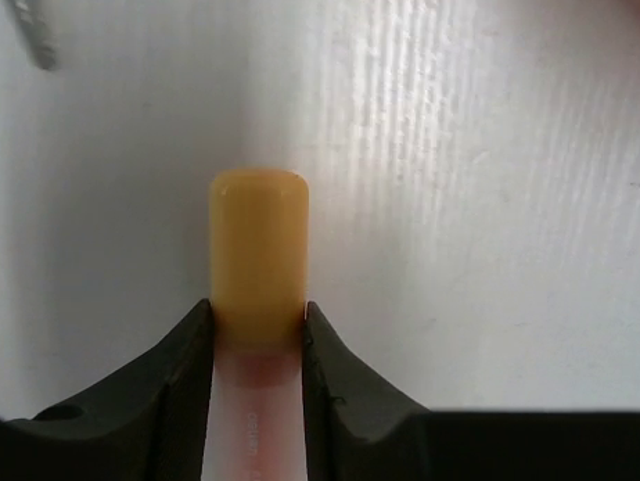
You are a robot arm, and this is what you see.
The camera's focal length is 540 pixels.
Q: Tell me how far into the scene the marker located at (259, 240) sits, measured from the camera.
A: 0.128 m from the camera.
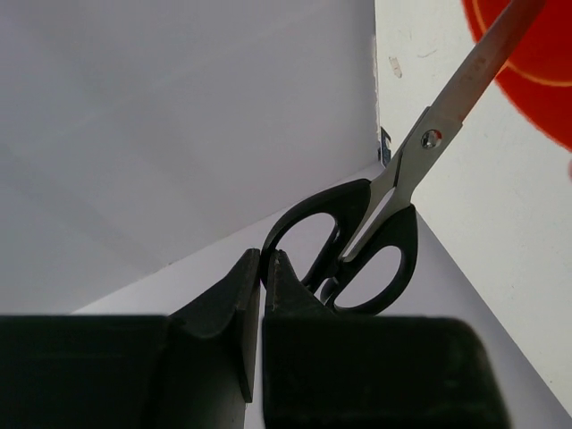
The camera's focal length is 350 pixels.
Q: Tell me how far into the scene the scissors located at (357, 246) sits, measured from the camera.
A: 0.149 m from the camera.
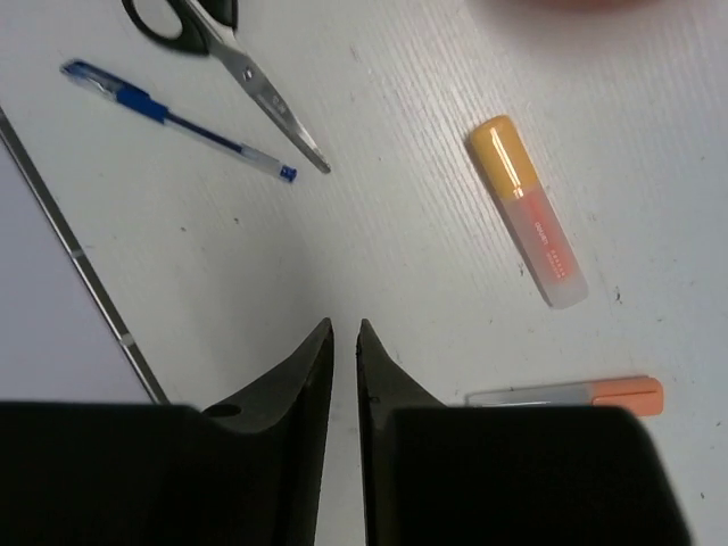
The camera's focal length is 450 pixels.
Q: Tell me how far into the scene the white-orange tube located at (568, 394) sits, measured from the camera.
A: 0.277 m from the camera.
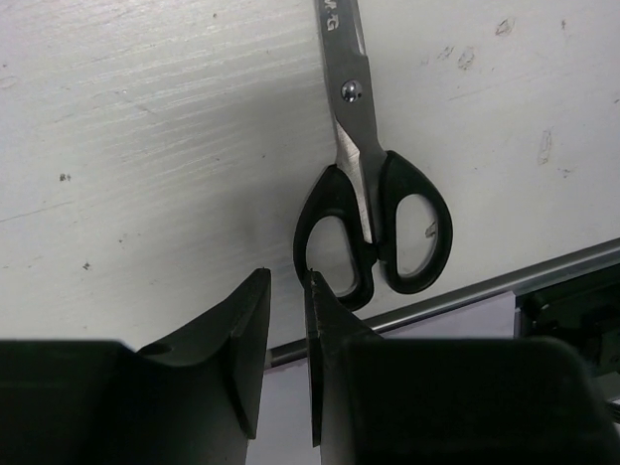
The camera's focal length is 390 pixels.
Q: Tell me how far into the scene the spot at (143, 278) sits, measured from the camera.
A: 0.151 m from the camera.
